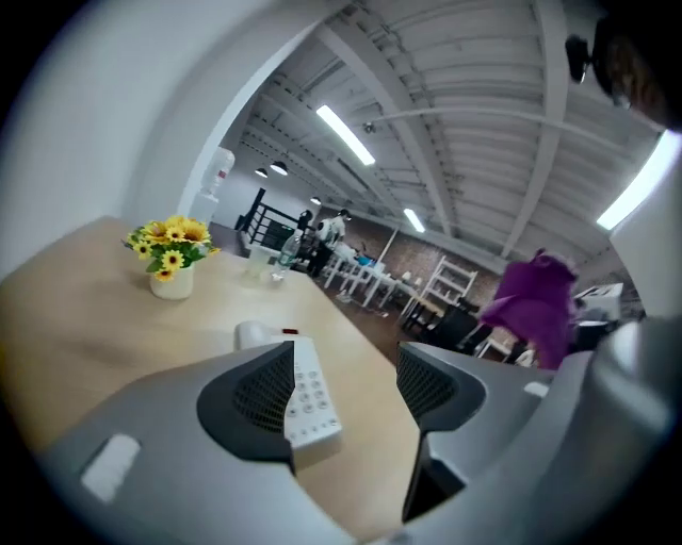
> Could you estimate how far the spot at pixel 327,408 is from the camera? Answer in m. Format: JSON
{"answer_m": 0.221}
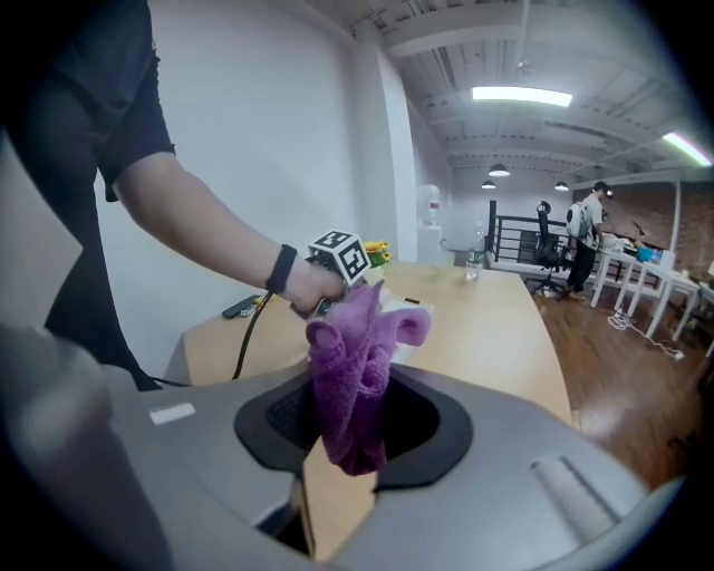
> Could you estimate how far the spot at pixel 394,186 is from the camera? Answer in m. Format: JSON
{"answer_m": 1.110}
